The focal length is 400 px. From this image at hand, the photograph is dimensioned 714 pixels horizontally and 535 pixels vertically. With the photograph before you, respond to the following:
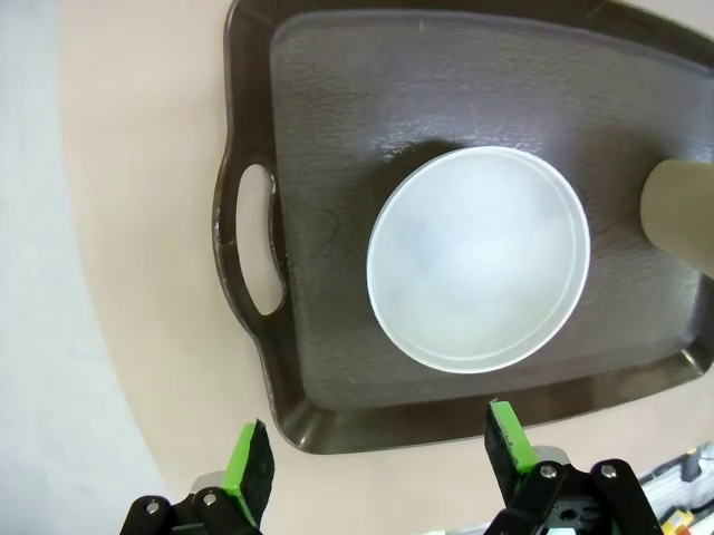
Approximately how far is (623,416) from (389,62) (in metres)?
0.42

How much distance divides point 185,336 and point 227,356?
0.100 ft

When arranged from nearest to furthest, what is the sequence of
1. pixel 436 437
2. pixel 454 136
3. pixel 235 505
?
pixel 235 505, pixel 454 136, pixel 436 437

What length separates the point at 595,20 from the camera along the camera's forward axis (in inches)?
7.89

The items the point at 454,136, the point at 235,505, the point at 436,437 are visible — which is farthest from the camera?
the point at 436,437

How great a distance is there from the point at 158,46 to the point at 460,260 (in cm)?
22.0

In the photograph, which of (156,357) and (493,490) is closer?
(156,357)

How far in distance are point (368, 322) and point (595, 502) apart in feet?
0.62

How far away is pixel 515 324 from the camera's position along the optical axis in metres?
0.25

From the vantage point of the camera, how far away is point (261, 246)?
23.4 centimetres

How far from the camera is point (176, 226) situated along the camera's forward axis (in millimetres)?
222

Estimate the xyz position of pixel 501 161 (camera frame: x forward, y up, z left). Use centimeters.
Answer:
(22.6, 6.9, -9.1)

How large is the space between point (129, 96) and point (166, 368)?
0.18 metres

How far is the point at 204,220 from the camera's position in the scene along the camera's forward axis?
0.22 m

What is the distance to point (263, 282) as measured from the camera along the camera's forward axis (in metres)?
0.24

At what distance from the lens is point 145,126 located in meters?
0.20

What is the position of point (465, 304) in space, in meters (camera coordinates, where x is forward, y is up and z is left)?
(0.251, -0.018, -0.073)

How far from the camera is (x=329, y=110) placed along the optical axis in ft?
0.69

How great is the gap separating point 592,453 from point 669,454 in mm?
216

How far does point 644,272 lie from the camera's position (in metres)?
0.28

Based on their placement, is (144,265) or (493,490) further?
(493,490)

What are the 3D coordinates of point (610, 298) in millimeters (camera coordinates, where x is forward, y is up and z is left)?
(287, -18, -215)
